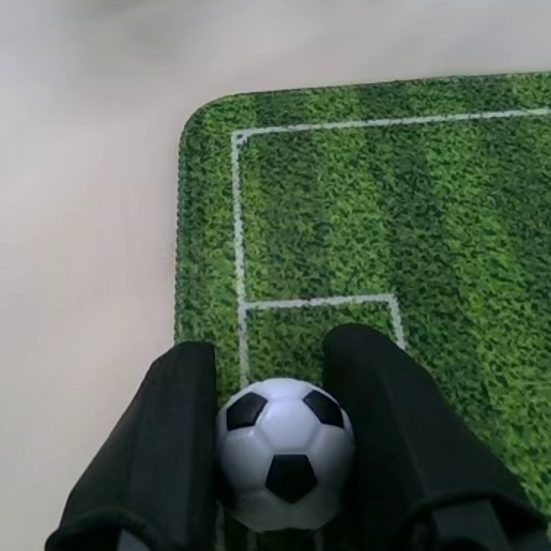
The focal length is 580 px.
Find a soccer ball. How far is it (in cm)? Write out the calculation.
Pixel: (285, 449)
Endpoints: (282, 377), (290, 527)
Size in pixels = √((290 - 282)² + (527 - 377)²) = 150 px
Real size ≈ 2.0 cm
Depth = focal length × real size / size in pixels = 580 × 2.0 / 150 = 7.7 cm
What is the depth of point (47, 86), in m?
0.151
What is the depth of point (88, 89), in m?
0.148
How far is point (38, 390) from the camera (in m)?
0.108
